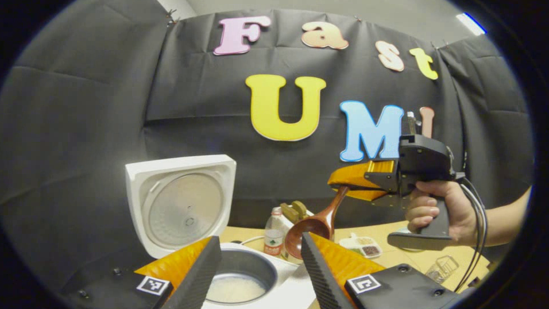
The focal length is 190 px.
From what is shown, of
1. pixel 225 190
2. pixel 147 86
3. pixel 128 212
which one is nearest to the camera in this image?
pixel 225 190

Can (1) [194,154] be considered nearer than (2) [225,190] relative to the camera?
No

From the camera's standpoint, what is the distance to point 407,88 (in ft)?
2.443

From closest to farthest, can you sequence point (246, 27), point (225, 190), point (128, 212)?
1. point (225, 190)
2. point (128, 212)
3. point (246, 27)

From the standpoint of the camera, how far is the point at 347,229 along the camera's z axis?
797 mm

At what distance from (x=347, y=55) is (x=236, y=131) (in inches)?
28.11

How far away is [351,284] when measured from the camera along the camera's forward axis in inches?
2.42

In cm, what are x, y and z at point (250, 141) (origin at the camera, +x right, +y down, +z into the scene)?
(-10.1, -6.3, 77.4)

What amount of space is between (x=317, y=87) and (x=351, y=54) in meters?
0.322

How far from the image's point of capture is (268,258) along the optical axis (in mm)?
383

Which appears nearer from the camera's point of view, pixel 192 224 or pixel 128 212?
pixel 192 224

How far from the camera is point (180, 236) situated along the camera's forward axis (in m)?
0.318

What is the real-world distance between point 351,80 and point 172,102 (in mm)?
860

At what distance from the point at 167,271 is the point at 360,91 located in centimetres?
95.9

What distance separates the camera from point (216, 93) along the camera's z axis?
2.444ft

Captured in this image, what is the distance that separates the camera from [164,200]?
0.267 meters

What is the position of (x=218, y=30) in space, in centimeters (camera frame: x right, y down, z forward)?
(-28.2, -76.4, 73.8)

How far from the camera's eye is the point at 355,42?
750 mm

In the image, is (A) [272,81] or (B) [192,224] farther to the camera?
(A) [272,81]

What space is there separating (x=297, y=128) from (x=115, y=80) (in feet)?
2.735

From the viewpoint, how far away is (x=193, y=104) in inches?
29.01

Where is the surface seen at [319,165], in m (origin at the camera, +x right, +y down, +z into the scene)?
(0.203, 0.053, 0.803)

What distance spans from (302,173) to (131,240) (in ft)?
2.790
